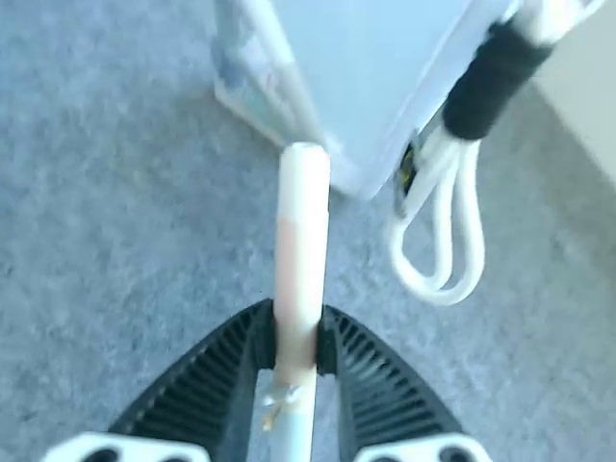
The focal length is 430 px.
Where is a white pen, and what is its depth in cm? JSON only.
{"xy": [303, 221], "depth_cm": 10.9}
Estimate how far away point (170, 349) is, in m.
0.203
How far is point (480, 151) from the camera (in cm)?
36.1
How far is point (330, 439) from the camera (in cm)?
21.1
